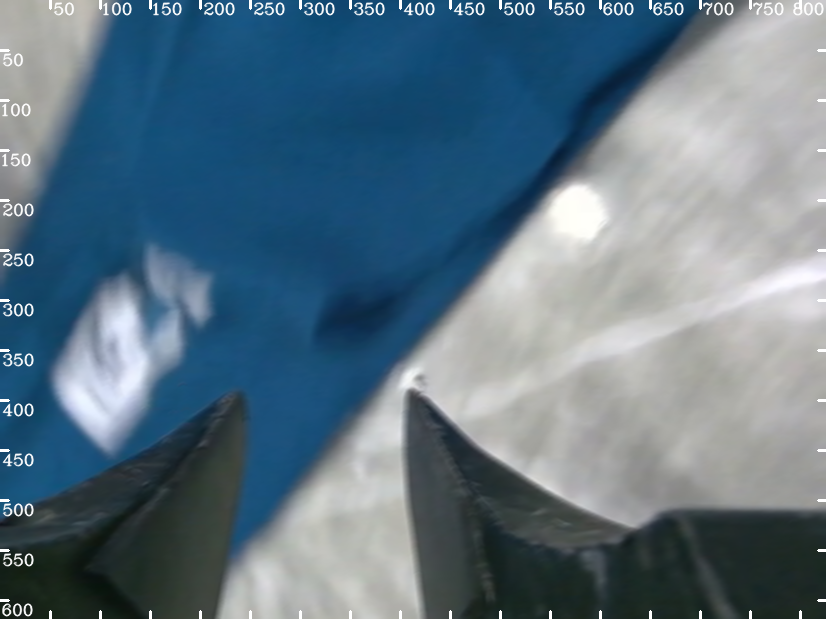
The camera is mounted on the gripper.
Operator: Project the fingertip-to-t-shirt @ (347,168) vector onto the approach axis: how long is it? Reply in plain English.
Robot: The gripper's remaining advance to be level with the t-shirt @ (347,168) is 12.4 cm.
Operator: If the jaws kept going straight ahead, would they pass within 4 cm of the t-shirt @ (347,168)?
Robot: yes
